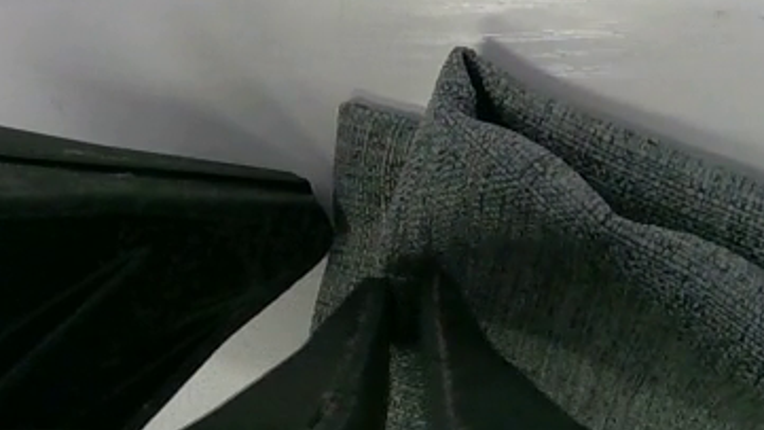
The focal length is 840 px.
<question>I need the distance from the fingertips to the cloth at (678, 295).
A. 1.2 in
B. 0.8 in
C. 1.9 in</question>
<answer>C</answer>
